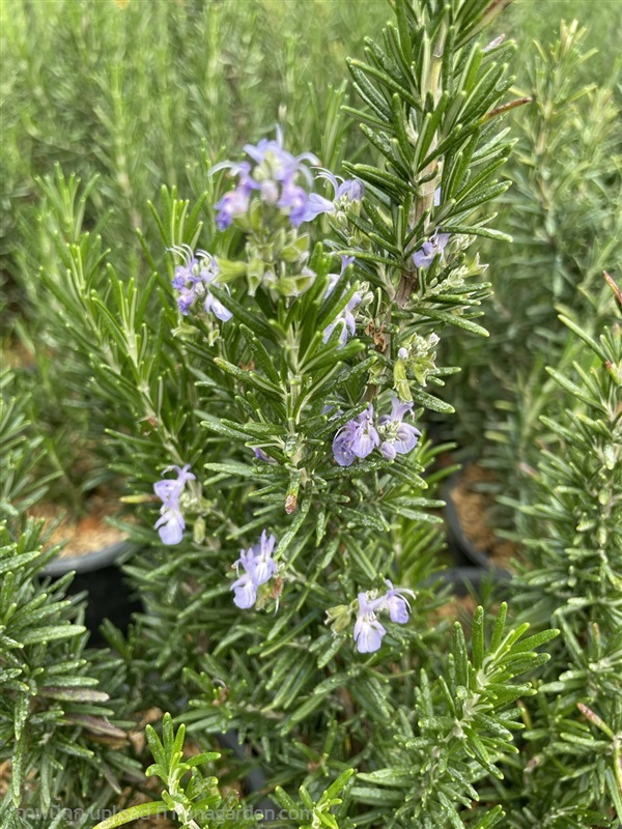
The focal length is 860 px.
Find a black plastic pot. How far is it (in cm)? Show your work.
Pixel: (461, 539)
Opposite edges: (445, 486), (500, 578)
Size in pixels = sqrt((500 - 445)^2 + (578 - 486)^2) = 107 px
Real size: about 7.8 cm
Distance from the camera = focal length * real size / size in pixels = 860 * 7.8 / 107 = 62.7 cm
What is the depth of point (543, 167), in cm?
51.8
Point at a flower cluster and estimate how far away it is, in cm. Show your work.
Pixel: (280, 184)
Opposite edges: (214, 170), (362, 190)
Size in pixels = sqrt((362 - 214)^2 + (190 - 170)^2) = 149 px
Real size: about 5.2 cm
Distance from the camera = focal length * real size / size in pixels = 860 * 5.2 / 149 = 30.0 cm
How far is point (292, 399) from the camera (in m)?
0.336
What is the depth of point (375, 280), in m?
0.346
